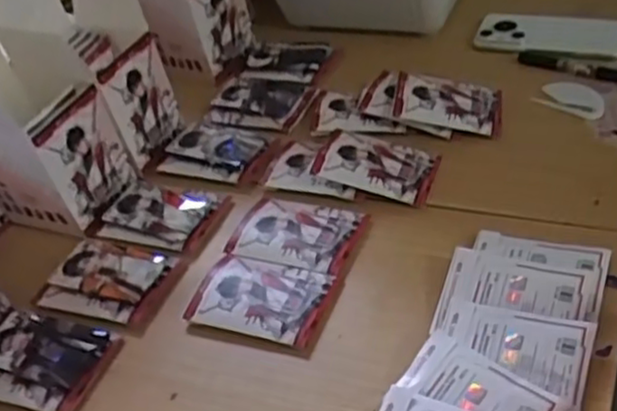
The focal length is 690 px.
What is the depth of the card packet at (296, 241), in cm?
57.7
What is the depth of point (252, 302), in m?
0.528
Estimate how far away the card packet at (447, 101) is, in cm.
65.7
